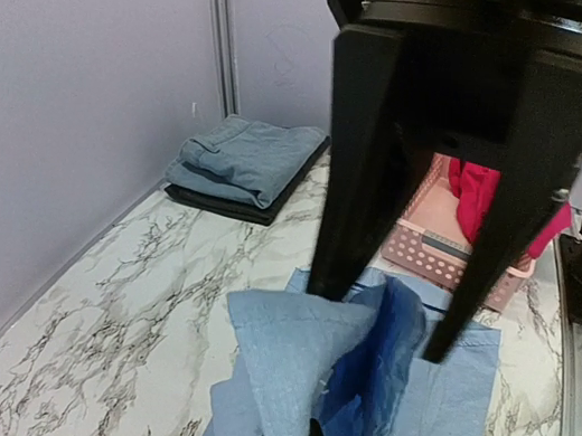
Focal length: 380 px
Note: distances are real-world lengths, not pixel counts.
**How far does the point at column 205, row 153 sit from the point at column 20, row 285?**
0.365 m

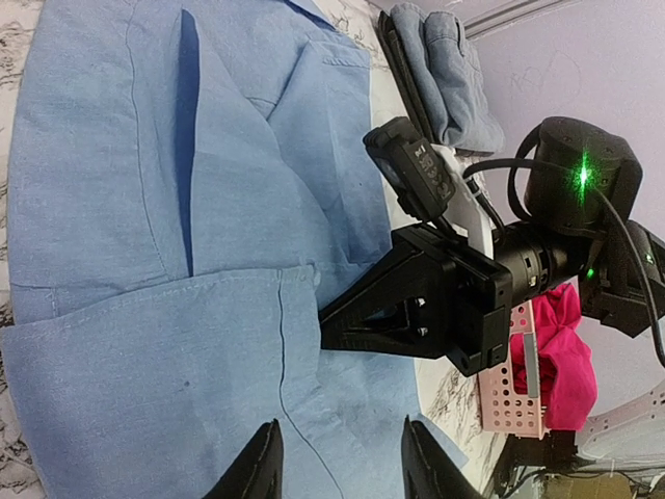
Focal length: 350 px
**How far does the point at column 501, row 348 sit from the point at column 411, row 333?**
0.055 m

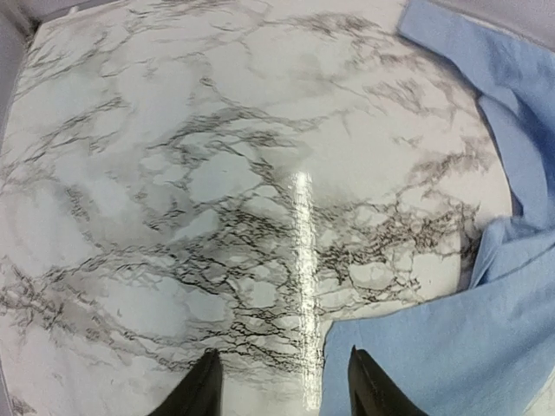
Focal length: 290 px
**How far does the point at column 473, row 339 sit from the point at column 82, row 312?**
0.360 m

